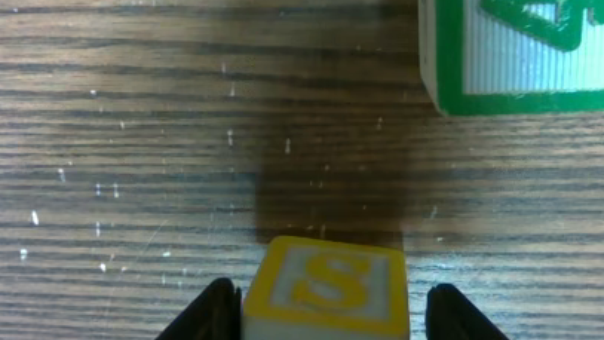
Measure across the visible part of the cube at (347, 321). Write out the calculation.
True size ≈ 2.8 cm
Opposite edges: (242, 316), (408, 324)
Apparent size = √((408 - 242)² + (324 - 316)²) = 166 px
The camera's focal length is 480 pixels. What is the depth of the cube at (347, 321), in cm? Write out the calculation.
Distance = focal length × true size / apparent size = 480 × 2.8 / 166 = 8.1 cm
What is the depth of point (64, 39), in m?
0.103
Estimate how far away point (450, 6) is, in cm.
6.7
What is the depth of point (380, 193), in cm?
10.7
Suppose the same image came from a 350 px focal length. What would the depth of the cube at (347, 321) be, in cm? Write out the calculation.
Distance = focal length × true size / apparent size = 350 × 2.8 / 166 = 5.9 cm
